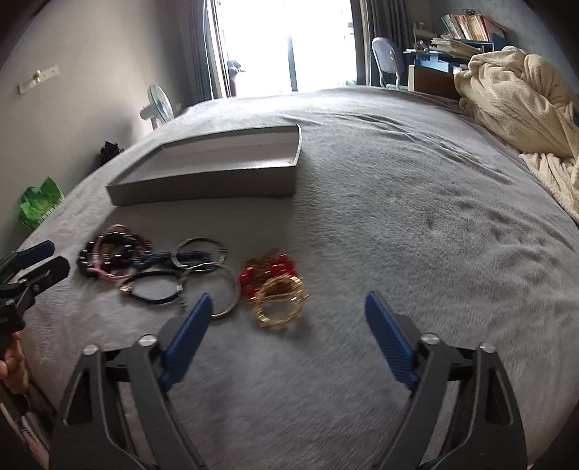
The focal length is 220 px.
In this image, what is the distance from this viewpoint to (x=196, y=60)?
1.768 meters

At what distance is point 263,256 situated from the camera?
0.603 ft

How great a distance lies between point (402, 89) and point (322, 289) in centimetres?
149.0

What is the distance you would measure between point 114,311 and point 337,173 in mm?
287

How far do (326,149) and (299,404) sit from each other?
13.70 inches

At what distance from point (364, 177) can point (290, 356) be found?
0.229 m

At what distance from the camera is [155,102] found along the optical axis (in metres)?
1.349

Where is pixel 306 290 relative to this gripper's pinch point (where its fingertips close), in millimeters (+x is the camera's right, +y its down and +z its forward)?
(13, 1, 25)

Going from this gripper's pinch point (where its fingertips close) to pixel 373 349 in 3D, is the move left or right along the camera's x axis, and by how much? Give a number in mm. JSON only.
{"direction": "right", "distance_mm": 51}

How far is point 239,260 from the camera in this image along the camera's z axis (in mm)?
183

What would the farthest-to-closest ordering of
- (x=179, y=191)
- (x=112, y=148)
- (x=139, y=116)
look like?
1. (x=139, y=116)
2. (x=112, y=148)
3. (x=179, y=191)

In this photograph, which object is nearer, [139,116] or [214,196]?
[214,196]

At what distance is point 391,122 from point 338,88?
582 mm

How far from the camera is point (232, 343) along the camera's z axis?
126 mm

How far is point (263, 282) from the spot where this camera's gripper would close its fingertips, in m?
0.038

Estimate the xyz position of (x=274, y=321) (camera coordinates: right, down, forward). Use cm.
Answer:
(-0.8, 5.4, 13.6)

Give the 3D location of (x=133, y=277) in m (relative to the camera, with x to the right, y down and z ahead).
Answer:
(-0.135, 0.036, 0.160)

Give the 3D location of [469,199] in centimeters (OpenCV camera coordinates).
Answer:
(25.2, -5.3, 22.6)

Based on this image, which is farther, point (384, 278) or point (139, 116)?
point (139, 116)

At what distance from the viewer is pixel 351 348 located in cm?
11.7

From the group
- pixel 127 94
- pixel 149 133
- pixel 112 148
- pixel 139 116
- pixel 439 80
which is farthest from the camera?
pixel 139 116

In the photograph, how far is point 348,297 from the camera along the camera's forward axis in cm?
14.5

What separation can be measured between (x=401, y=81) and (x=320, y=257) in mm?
1530

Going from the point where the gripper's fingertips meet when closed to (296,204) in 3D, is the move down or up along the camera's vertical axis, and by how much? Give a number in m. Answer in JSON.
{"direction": "up", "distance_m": 0.071}

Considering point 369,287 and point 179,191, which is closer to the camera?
point 369,287

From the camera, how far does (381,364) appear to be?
105 millimetres

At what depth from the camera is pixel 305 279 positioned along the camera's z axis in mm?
162
